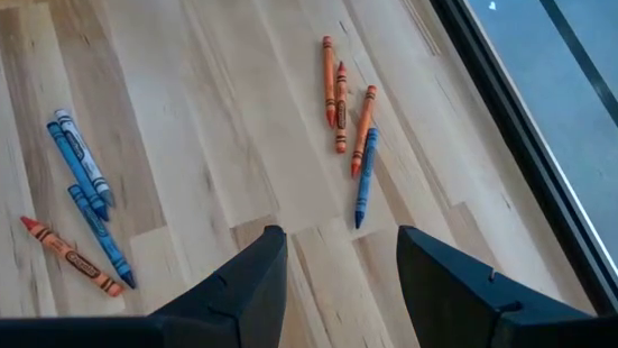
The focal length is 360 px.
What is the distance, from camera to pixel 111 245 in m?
0.27

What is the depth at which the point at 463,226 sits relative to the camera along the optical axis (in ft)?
1.06

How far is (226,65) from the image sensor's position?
0.33m

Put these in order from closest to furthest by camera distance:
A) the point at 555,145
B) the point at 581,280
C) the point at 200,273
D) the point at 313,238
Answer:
the point at 200,273 < the point at 313,238 < the point at 581,280 < the point at 555,145

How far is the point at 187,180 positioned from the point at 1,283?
0.15m

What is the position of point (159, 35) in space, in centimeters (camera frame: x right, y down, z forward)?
(-13.6, -12.6, 33.3)

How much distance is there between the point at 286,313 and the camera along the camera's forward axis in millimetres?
280

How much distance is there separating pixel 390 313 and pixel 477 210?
124 mm

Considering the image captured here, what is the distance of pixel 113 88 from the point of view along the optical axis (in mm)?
312

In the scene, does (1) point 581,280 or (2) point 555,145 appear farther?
(2) point 555,145

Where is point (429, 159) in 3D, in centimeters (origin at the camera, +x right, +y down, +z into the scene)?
(11.2, -1.3, 33.7)

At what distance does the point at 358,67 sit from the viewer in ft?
1.16

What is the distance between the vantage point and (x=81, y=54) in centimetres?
31.7

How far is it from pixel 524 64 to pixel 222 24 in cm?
159.6

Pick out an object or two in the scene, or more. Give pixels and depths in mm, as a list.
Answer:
- crayons (341,106): 331 mm

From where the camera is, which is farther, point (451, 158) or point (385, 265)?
point (451, 158)

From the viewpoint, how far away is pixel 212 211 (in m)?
0.29

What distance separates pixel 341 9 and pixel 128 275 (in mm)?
312
